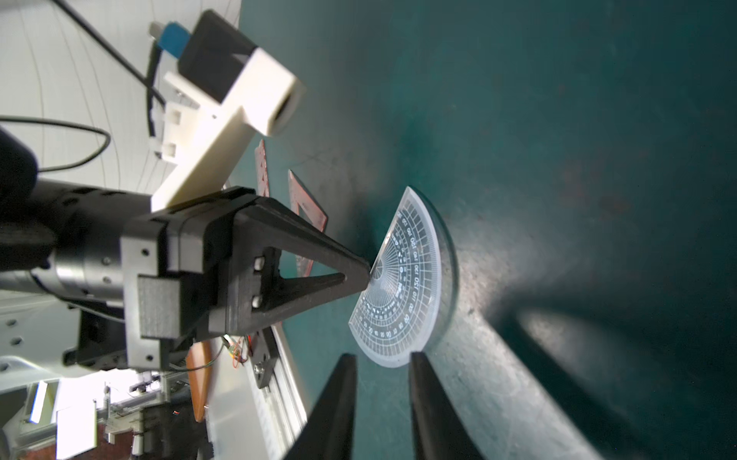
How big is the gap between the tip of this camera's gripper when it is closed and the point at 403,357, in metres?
0.059

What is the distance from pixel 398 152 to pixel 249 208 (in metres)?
0.088

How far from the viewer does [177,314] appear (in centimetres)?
10.5

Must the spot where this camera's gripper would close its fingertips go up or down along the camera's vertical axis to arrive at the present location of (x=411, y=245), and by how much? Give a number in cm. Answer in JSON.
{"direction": "up", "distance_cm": 4.1}

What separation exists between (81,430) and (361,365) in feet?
9.351

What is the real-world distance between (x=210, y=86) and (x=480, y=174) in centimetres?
12.9

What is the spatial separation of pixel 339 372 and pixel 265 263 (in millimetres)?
75

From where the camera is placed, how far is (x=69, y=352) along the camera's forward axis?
19.7cm

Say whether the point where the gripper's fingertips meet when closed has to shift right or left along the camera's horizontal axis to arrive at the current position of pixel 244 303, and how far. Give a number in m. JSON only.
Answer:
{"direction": "left", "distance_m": 0.070}

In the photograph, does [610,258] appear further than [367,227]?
No

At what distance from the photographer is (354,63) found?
0.614 feet

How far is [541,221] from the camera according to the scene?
9.9 centimetres

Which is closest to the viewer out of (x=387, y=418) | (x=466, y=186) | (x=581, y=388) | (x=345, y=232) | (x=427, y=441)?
(x=427, y=441)

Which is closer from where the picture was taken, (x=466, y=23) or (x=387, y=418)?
(x=466, y=23)

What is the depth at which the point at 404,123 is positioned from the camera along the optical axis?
15.1 centimetres

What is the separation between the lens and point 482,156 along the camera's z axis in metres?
0.116

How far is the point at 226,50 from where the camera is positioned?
0.117 m

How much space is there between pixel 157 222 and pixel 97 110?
18.89 inches

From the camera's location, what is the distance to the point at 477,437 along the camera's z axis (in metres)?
0.116

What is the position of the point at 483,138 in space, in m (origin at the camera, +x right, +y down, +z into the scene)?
(0.049, -0.037, 0.116)

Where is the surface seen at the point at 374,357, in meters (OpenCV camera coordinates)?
(0.001, 0.080, 0.168)

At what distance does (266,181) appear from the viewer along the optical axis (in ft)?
1.044

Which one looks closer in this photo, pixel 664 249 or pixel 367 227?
pixel 664 249

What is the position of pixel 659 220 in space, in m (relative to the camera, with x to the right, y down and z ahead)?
(0.085, -0.001, 0.076)

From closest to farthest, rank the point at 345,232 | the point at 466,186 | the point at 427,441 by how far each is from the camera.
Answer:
the point at 427,441, the point at 466,186, the point at 345,232

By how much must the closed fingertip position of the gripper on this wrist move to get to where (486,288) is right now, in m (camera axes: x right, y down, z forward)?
(0.045, -0.025, 0.020)

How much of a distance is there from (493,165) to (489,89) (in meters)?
0.032
